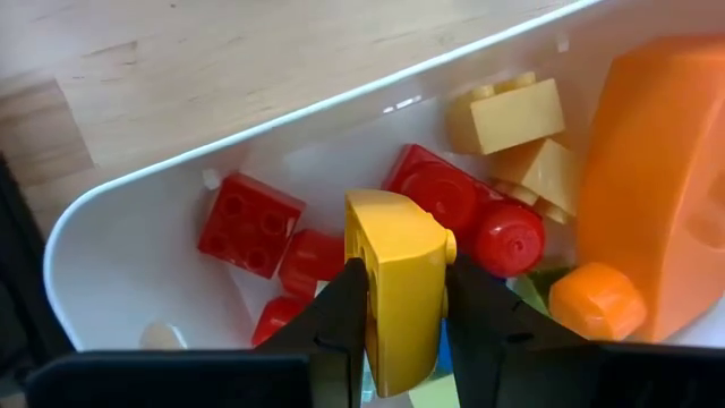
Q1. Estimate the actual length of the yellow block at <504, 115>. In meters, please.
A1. About 0.044 m

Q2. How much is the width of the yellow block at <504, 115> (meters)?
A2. About 0.023 m

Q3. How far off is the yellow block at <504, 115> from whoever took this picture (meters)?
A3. About 0.129 m

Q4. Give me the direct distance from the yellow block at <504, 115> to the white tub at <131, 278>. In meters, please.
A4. About 0.132 m

